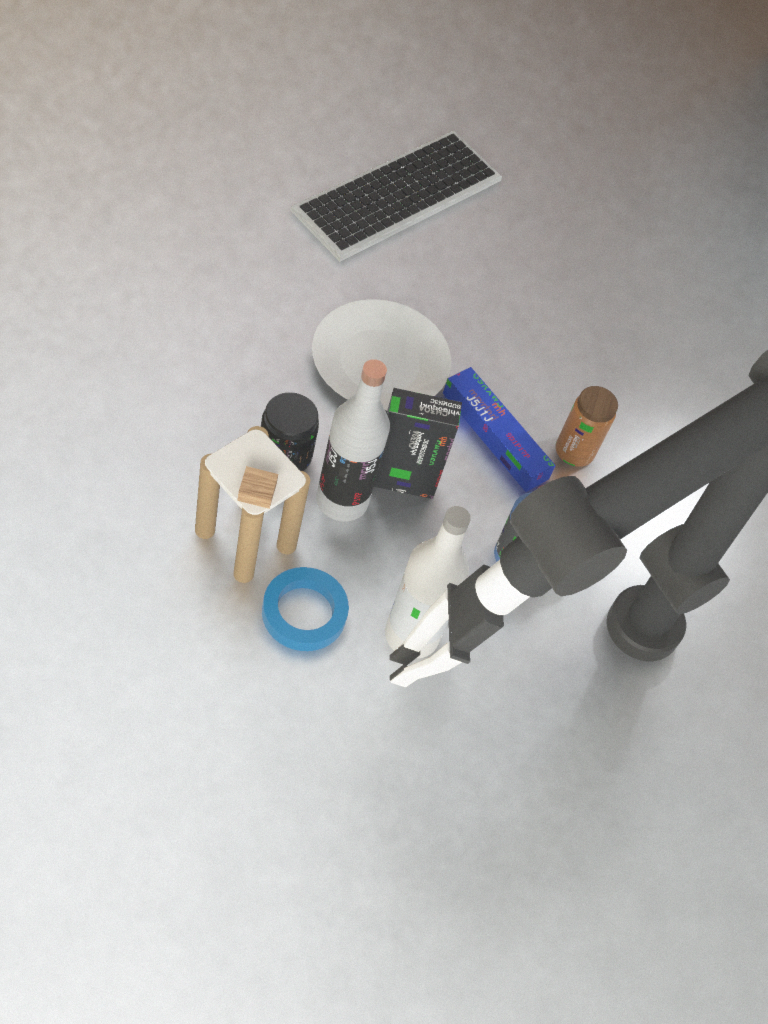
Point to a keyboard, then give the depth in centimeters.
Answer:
[395, 195], 224.2 centimeters

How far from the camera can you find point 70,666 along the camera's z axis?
1.724 metres

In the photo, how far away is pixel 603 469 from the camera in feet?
6.658

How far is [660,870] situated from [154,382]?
981 mm

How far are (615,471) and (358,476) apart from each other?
1.779 ft

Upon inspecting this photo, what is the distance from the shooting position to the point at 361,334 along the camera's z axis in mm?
2088

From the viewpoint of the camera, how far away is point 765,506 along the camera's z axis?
2.042 meters

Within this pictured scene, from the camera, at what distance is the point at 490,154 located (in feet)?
7.734

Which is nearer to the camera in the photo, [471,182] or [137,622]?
[137,622]

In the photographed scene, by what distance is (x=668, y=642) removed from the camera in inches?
72.64

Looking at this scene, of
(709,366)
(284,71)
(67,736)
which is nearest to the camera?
(67,736)

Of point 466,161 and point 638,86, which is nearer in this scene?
point 466,161

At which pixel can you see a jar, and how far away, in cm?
[587,426], 193.6 cm

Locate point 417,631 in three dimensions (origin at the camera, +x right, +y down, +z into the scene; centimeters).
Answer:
(3.7, 13.3, 149.6)

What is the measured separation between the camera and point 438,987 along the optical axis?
1584mm

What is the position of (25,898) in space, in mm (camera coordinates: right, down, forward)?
(-415, 448, 1563)

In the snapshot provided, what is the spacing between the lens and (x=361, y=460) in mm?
1778

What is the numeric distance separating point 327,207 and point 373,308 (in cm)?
22.0

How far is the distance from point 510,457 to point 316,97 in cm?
81.2
